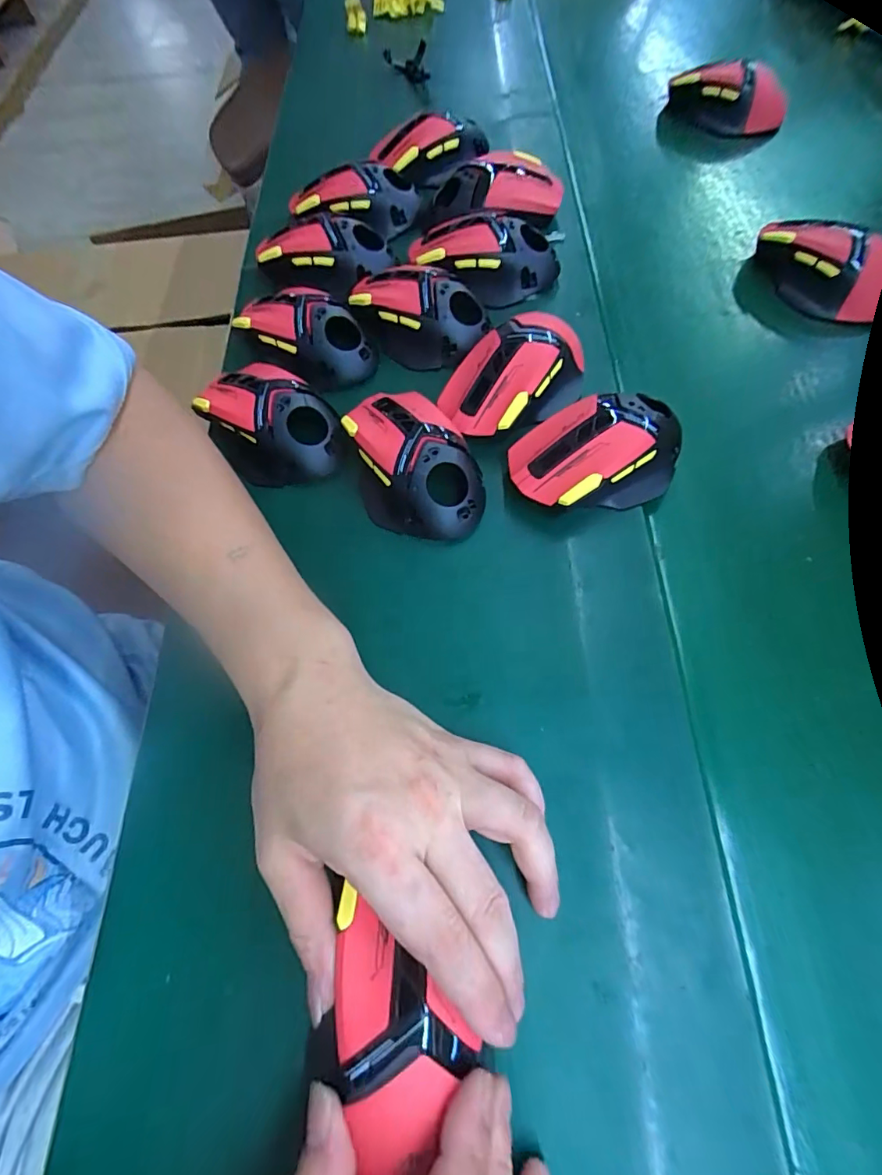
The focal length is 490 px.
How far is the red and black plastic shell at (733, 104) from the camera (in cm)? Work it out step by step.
Opposite edges: (663, 108), (787, 107)
Actual size ≈ 12.7 cm
Size in the image = √((787 − 663)² + (108 − 107)²) = 124 px
Depth = focal length × actual size / size in the image = 490 × 12.7 / 124 = 50.2 cm
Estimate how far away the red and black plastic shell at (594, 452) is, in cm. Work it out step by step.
Opposite edges: (507, 452), (680, 451)
Actual size ≈ 10.9 cm
Size in the image = √((680 − 507)² + (452 − 451)²) = 173 px
Depth = focal length × actual size / size in the image = 490 × 10.9 / 173 = 30.9 cm
